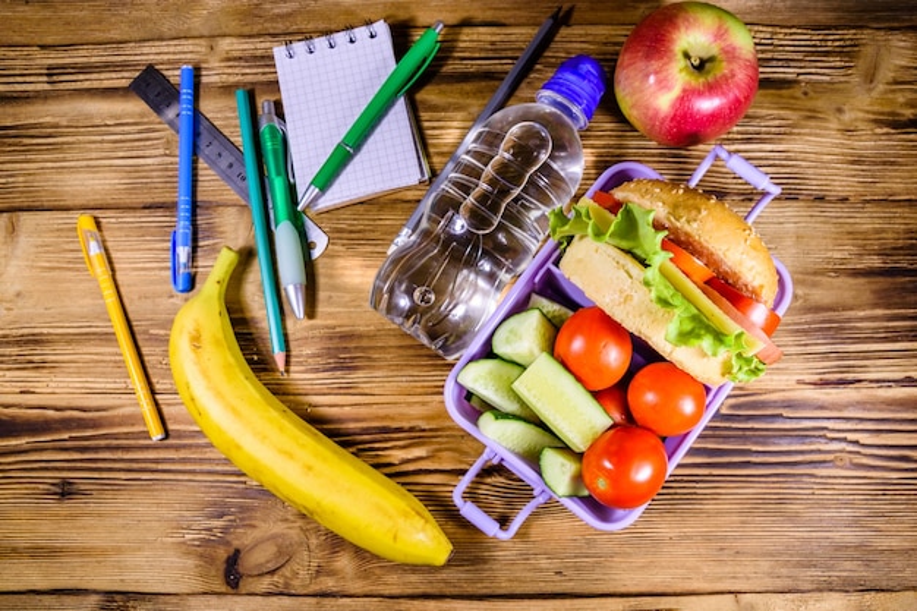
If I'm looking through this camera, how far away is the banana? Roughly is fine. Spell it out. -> five hundred sixty-three millimetres
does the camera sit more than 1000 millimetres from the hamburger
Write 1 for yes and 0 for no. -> 0
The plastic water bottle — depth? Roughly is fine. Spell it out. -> six hundred six millimetres
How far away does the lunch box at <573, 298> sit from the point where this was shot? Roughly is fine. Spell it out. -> five hundred eighty-six millimetres
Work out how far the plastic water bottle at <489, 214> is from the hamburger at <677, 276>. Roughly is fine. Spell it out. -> one hundred forty-four millimetres
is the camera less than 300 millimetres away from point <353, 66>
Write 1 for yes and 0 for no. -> 0
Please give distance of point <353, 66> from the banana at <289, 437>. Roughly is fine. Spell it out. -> two hundred thirty-one millimetres
